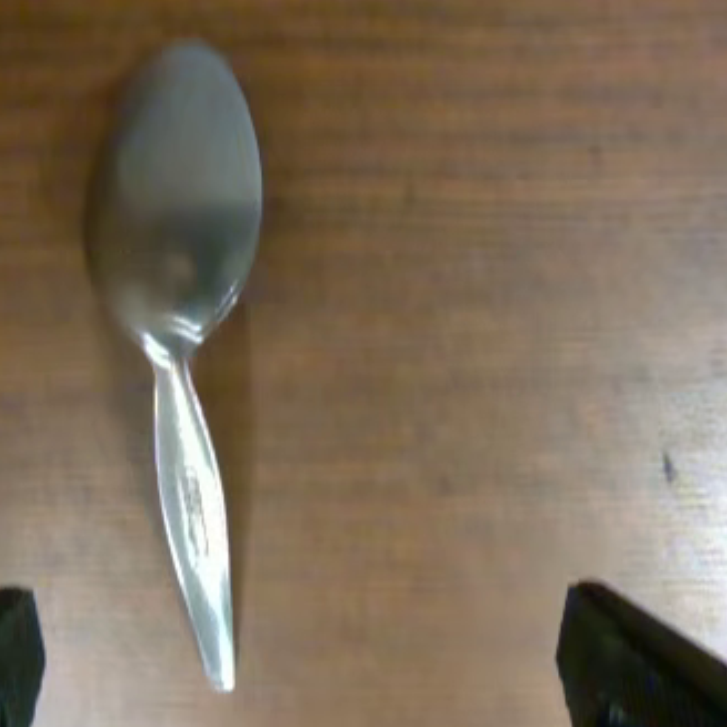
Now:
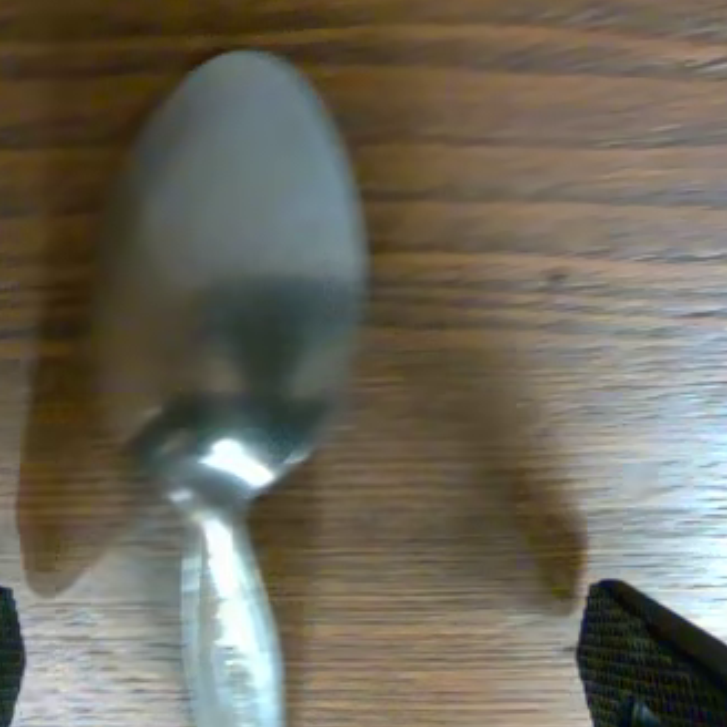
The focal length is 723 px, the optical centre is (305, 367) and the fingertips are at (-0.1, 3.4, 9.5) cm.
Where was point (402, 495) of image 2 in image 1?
[310, 360]
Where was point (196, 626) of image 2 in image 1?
[163, 446]
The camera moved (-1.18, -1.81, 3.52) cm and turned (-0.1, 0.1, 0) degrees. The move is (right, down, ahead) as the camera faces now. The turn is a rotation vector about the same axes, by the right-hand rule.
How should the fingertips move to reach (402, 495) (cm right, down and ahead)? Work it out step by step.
Match in image 1: (310, 360)
Lens distortion: small
Without the rotation = (310, 360) rotated by (0.1, -0.1, 0) degrees = (309, 359)
Disparity in y = 359 - 495 = -136 px
Pixels from centre = 359 - 367 = -8 px
Depth = (focal length * move down - pixels from centre * move ahead) / disparity = (723 * (-1.81) - (-8) * 3.52) / (-136) = (-1308.63 - (-28.16)) / (-136) = -1280.47 / (-136) = 9.4 cm
Right of the camera = (x - centre x) * depth / focal length = (402 - 305) * 9.4 / 723 = 1.3 cm
Down from the camera = (y - centre y) * depth / focal length = (495 - 367) * 9.4 / 723 = 1.7 cm
Offset = (right, down, depth) - fingertips = (1.3, 1.7, 9.4) - (-0.1, 3.4, 9.5) = (1.4, -1.7, -0.1) cm
Between the fingers? maybe
